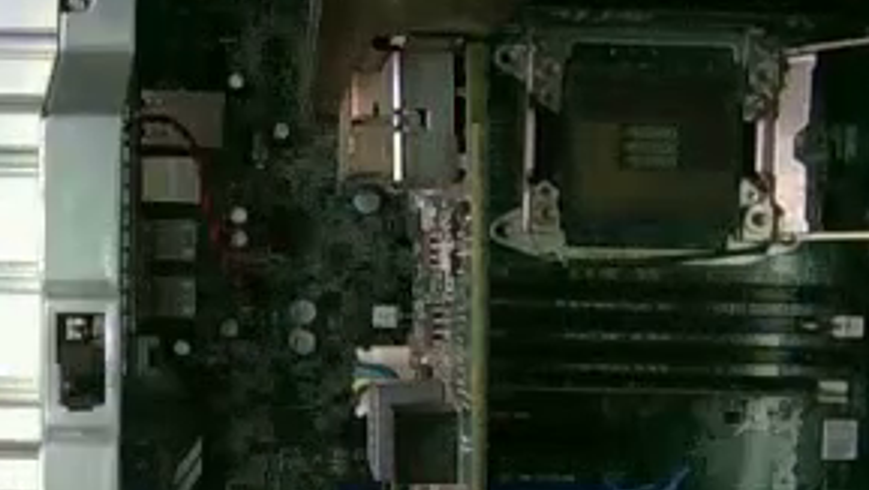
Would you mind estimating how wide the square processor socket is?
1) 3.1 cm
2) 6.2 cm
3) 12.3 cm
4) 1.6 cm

2) 6.2 cm

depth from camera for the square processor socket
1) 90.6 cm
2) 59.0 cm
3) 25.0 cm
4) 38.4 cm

4) 38.4 cm

